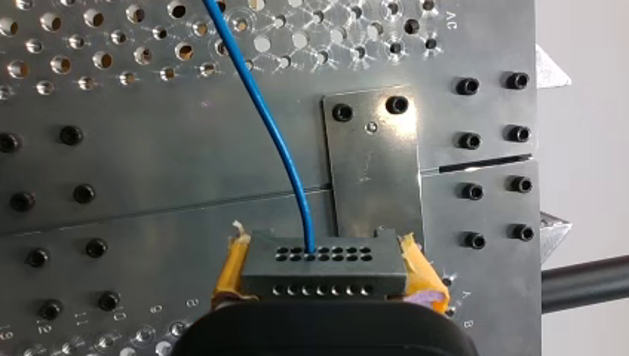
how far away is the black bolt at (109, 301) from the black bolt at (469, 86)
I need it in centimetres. 23.2 cm.
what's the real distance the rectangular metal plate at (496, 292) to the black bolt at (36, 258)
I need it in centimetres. 26.3 cm.
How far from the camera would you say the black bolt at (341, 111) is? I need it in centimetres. 24.0 cm.
